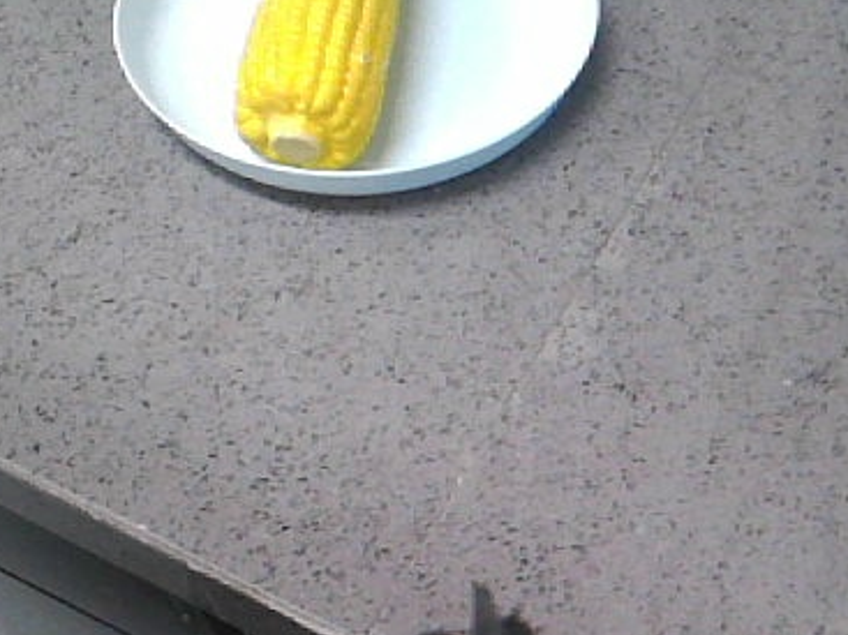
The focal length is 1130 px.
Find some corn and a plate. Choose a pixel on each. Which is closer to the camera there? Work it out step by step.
Corn: at (317, 51), depth ≈ 38.4 cm
Plate: at (497, 28), depth ≈ 45.9 cm
Comparison: 38.4 < 45.9
Answer: corn
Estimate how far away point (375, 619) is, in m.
0.323
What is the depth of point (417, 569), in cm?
33.1
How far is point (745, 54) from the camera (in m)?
0.454
